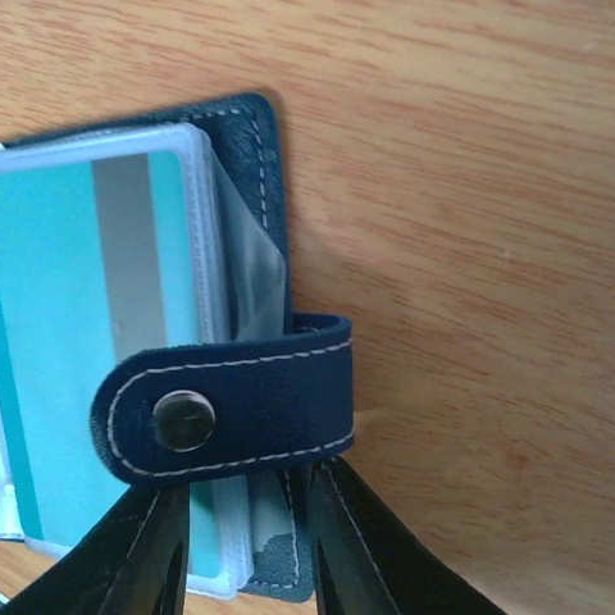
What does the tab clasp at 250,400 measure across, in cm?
2.0 cm wide.

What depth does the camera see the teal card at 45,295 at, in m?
It's about 0.107 m away.

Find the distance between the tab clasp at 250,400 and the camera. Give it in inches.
About 3.0 in.

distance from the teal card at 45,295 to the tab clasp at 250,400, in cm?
It's about 5.6 cm.

